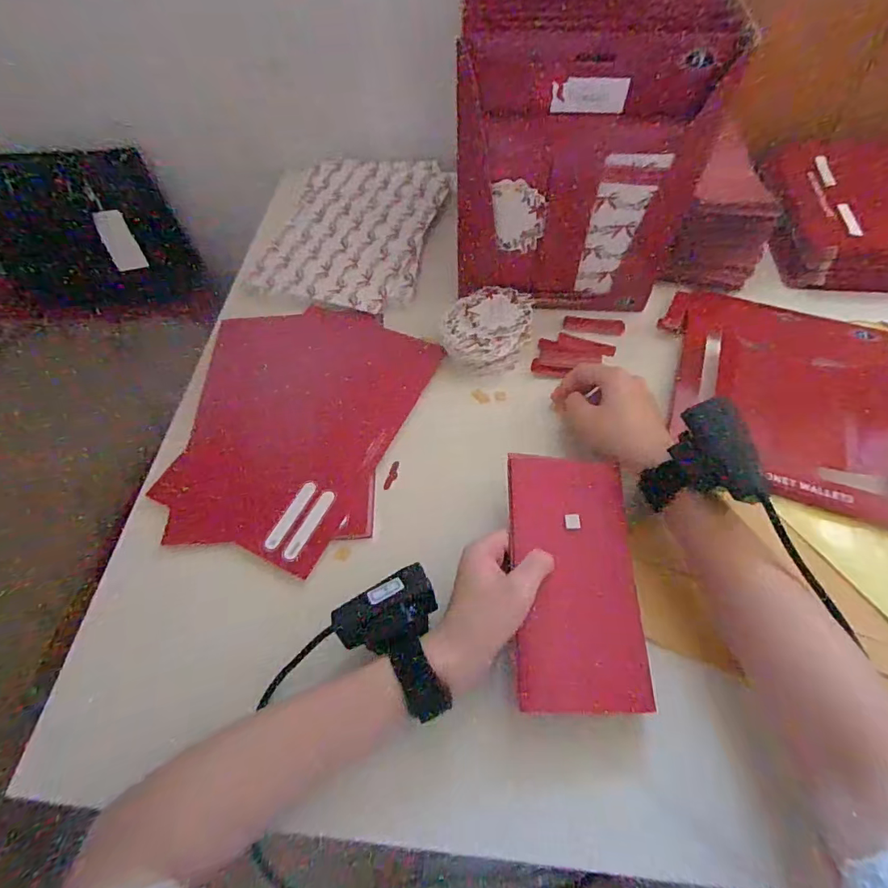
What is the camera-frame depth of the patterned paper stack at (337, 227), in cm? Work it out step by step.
Edge pixels: (249, 285), (450, 175)
True size across the view: about 28.3 cm
Size in pixels = sqrt((450 - 249)^2 + (285 - 175)^2) = 229 px
Focal length: about 480 px
Distance = focal length * true size / size in pixels = 480 * 28.3 / 229 = 59.3 cm
